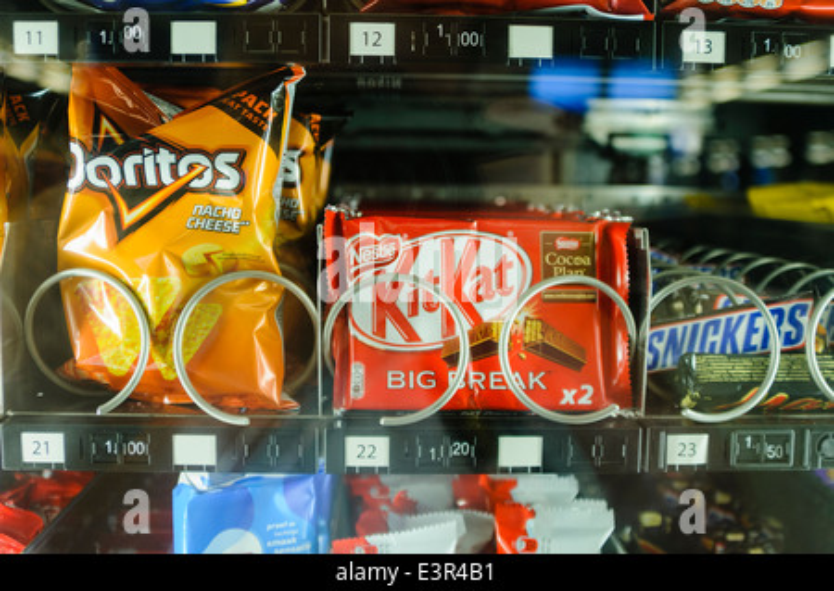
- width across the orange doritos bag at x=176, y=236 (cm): 10.8
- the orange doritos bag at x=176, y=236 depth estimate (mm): 430
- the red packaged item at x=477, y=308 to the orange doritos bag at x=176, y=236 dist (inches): 5.9
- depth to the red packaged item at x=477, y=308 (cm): 43.6
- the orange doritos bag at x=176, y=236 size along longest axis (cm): 15.9
